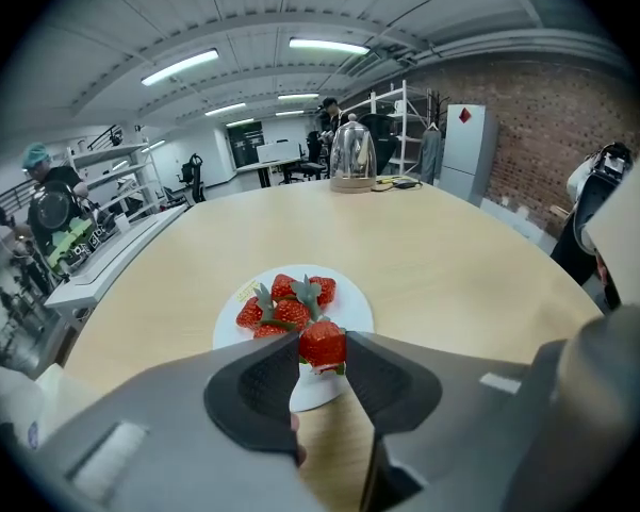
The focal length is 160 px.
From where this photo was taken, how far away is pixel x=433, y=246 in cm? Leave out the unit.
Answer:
23.4
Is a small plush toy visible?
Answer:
no
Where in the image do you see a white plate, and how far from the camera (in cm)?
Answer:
x=353, y=307, 15.1 cm
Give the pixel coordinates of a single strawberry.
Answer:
x=322, y=343
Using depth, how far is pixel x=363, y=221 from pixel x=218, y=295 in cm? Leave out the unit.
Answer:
28.2
